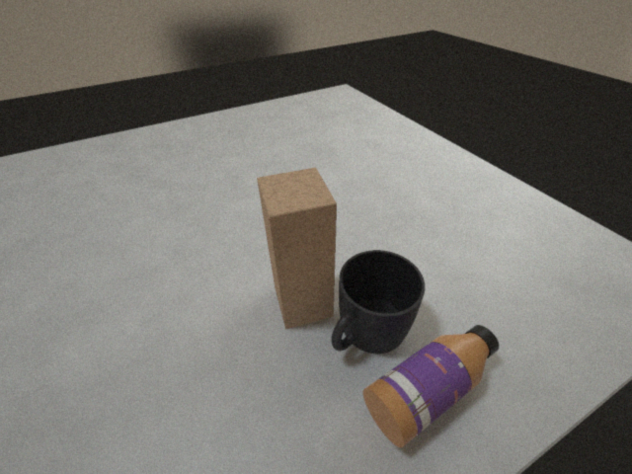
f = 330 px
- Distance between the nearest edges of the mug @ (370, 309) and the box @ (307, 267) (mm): 5
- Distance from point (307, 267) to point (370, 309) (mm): 119
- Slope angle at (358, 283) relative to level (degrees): 86
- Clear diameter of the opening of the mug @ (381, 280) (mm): 78
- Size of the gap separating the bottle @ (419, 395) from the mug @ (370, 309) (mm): 20
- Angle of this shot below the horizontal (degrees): 43
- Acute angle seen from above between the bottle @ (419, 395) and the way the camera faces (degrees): 59
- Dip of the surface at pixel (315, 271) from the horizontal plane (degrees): 90
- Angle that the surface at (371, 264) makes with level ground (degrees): 89
